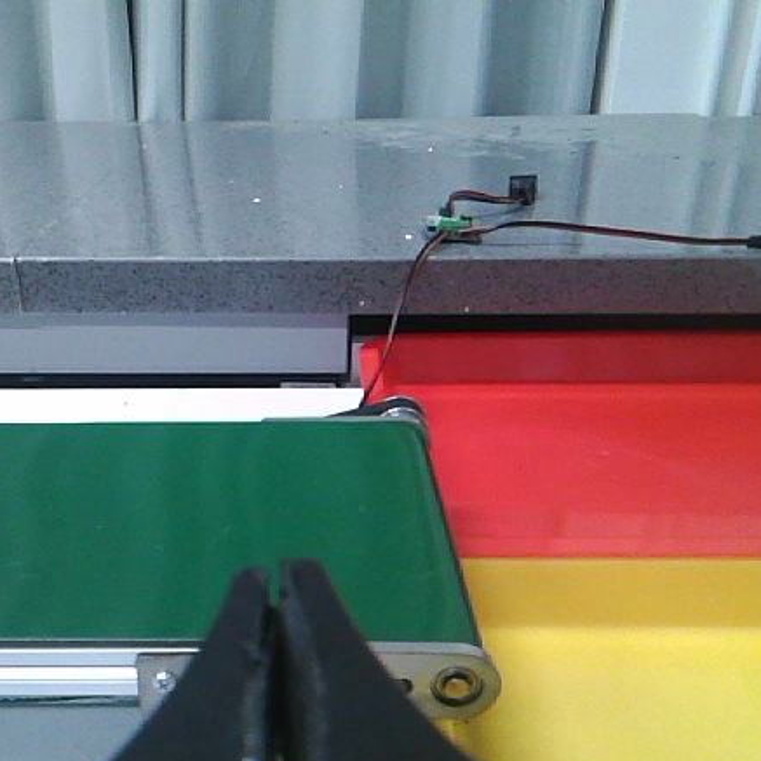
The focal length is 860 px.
Measured along the approach axis, the fingertips are short of the red tray at 613,444 by 37.6 centimeters.
The side of the gripper that the red tray at 613,444 is on is the right.
From the fingertips, the distance to the yellow tray at 664,709 comes to 27.4 centimeters.
